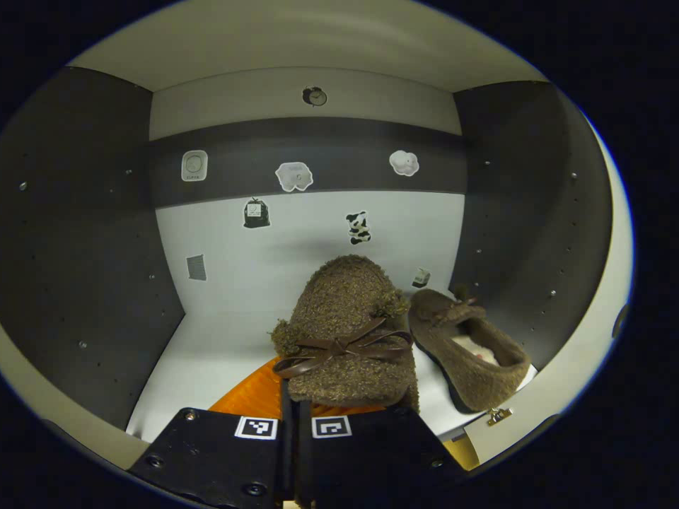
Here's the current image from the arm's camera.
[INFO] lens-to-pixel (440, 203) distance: 13.2 in
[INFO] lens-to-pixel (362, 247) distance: 13.1 in
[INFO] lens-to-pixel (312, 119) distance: 9.6 in
